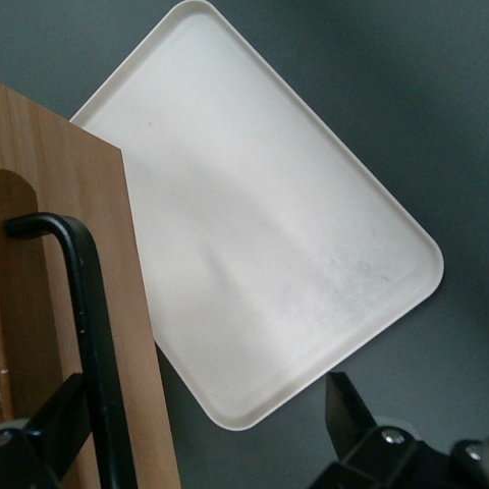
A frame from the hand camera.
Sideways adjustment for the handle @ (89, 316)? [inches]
1.5 to the left
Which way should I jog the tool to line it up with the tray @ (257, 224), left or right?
right
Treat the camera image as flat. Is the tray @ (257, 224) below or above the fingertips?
above
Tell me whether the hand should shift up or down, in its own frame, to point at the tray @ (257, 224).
up
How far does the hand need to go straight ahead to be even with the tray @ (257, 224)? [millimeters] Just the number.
242
